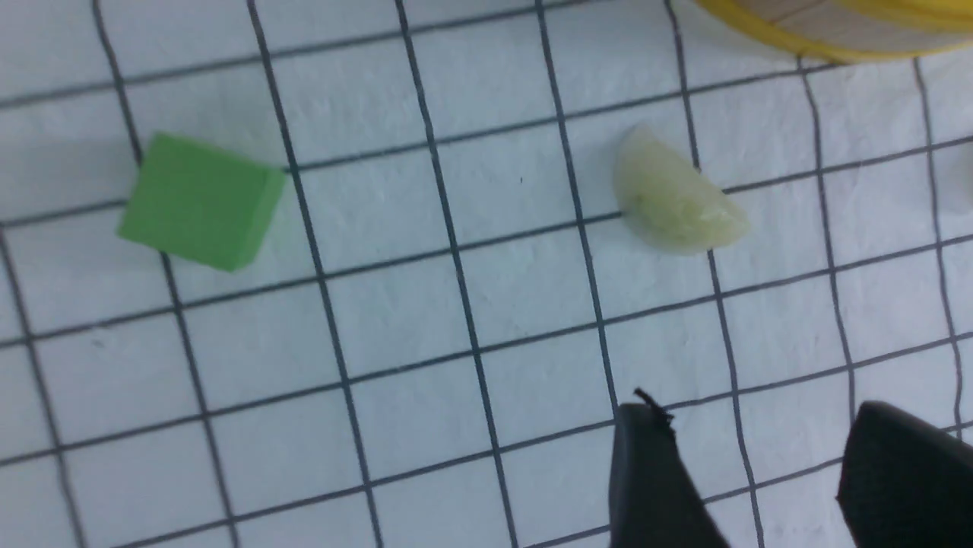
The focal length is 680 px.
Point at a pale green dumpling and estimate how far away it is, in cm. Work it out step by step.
Position in the image: (672, 202)
Endpoints: (614, 155), (718, 247)
Span in pixels = √((718 - 614)² + (247 - 155)²) = 139 px
Actual span ≈ 5.5 cm
Distance from the camera = focal length · actual span / span in pixels = 680 · 5.5 / 139 = 26.9 cm
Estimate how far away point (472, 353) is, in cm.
26.3
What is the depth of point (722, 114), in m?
0.272
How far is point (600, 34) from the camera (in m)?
0.263
